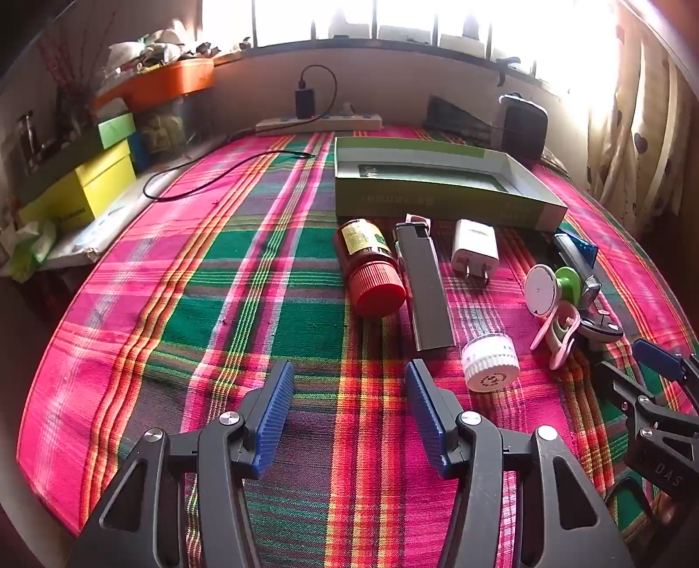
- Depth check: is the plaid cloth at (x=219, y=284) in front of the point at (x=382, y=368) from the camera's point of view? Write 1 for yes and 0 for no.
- 0
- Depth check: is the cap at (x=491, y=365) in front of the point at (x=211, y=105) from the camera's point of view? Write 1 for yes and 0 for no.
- 1
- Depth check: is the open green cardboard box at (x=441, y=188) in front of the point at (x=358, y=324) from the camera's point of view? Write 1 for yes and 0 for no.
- 0
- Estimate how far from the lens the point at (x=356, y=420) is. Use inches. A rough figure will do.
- Somewhere near 4 in.
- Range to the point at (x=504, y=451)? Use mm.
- Roughly 60 mm.
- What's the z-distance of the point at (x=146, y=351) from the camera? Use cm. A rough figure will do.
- That's 13 cm.
